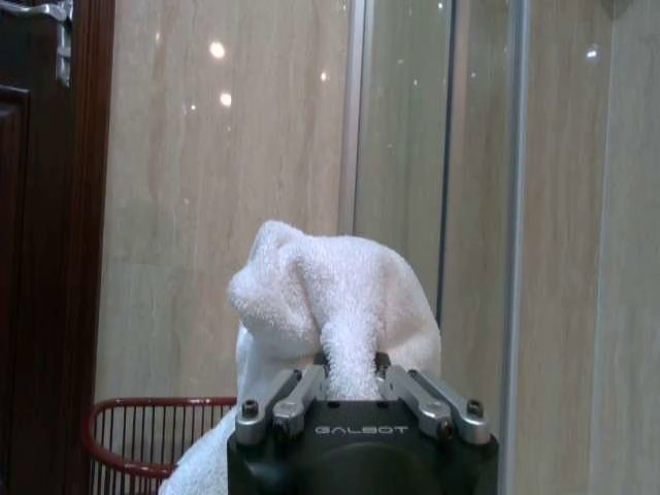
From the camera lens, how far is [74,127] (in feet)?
2.110

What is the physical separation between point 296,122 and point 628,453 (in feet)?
3.623

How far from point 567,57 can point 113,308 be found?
118.5 cm

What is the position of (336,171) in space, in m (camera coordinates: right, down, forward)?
(0.012, -0.134, 0.752)

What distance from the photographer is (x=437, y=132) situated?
545 mm

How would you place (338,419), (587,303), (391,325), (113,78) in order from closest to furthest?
(338,419)
(391,325)
(113,78)
(587,303)

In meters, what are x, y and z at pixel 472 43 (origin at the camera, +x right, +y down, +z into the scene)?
(0.199, -0.219, 0.469)

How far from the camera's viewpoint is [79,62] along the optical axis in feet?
2.116

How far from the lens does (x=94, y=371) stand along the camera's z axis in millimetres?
644

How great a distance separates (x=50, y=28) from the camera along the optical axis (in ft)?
2.369

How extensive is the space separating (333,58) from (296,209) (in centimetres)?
26.9

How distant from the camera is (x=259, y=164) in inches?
28.23

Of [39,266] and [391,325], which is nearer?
[391,325]

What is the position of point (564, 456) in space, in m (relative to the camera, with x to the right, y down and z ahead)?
(0.620, 0.409, 0.882)

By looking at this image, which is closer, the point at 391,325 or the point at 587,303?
the point at 391,325

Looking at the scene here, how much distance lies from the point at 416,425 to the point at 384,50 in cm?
72.5

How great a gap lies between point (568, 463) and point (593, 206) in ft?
1.715

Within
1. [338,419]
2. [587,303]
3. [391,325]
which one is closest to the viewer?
[338,419]

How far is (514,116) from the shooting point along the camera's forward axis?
1.302 ft

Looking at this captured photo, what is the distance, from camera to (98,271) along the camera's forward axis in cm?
64.3

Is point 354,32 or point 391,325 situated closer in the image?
point 391,325

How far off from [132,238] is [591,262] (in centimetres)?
113.2

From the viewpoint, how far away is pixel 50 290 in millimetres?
726
